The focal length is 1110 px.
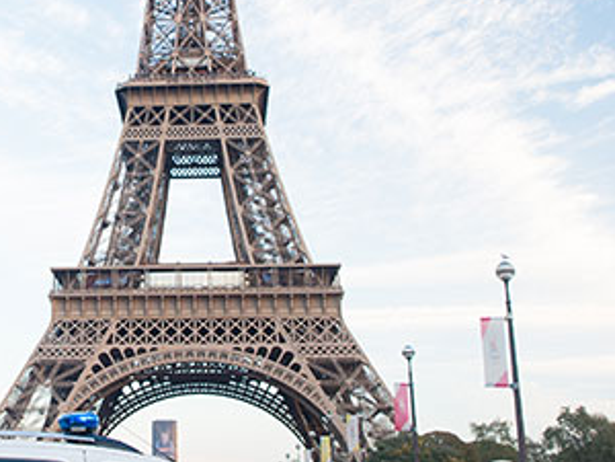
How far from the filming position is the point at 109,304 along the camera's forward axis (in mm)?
53617

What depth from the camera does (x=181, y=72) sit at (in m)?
61.0

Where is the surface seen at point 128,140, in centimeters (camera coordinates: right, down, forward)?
(-941, -470, 5802)

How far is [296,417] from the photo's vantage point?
6322cm

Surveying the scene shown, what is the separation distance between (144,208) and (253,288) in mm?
7545

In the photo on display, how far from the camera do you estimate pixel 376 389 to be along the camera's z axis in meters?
52.0

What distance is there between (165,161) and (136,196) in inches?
123

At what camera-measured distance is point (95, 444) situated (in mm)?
7522

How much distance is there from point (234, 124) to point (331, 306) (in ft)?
37.9

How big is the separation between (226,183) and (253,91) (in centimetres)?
521

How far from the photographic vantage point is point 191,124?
59430 mm

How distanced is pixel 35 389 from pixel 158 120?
16197 millimetres

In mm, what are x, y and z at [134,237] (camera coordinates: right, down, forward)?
(-8988, 367, 57595)

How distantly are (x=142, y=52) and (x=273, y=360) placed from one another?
738 inches

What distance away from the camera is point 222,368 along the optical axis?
58882mm

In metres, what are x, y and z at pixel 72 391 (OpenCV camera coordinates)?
(-10.69, 7.34, 50.49)

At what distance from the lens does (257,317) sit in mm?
54794

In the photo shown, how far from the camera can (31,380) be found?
2010 inches
